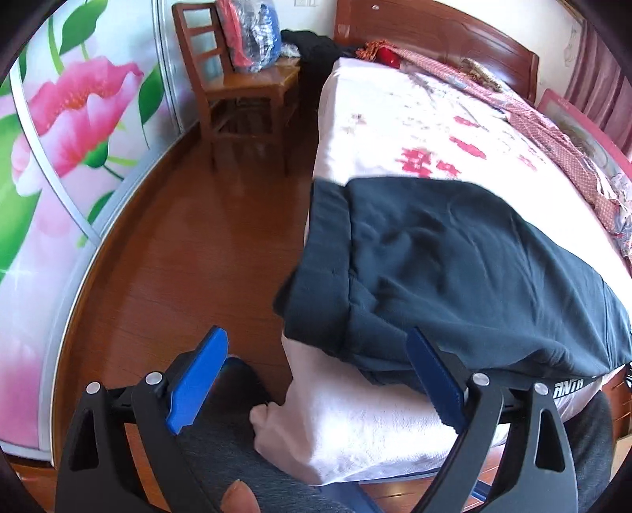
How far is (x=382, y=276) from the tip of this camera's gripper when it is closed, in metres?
0.066

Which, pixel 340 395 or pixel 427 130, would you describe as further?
pixel 427 130

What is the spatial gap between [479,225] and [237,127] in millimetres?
1301

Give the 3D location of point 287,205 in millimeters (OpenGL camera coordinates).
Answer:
(-115, 243, -962)

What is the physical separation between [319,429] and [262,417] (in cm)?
11.8

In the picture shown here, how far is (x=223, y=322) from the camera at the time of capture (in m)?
0.694

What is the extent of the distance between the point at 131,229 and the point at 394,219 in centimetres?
107.3

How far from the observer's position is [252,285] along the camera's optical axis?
30.31 inches

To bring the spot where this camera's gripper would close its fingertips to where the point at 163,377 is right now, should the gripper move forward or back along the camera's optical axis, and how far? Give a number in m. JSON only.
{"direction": "back", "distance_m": 0.064}

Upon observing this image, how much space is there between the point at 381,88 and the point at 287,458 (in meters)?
0.897

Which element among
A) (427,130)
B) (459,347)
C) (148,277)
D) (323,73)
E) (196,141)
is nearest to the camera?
(459,347)

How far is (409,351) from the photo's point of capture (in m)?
0.101

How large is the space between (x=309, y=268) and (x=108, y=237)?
95.8 cm

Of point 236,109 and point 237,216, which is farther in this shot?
point 236,109

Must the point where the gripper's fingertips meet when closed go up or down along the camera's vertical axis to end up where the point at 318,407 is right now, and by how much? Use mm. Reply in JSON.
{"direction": "down", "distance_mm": 74}

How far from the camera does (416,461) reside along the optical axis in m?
0.141

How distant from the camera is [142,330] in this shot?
0.645 meters

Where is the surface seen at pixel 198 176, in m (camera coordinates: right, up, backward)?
(-0.580, 0.438, -1.044)

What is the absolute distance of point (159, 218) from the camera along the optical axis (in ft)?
2.943

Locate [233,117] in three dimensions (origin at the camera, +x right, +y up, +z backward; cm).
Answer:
(-44.4, 79.4, -107.5)

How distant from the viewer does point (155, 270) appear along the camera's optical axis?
0.767 m

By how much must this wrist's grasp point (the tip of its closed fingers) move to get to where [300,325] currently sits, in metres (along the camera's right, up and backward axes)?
(-0.009, -0.002, -0.016)

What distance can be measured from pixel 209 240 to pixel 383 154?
0.723 metres

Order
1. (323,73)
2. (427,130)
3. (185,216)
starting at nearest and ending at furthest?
(427,130) < (185,216) < (323,73)

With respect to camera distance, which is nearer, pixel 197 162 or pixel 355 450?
pixel 355 450

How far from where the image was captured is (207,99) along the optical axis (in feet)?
2.344

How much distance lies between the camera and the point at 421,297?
161mm
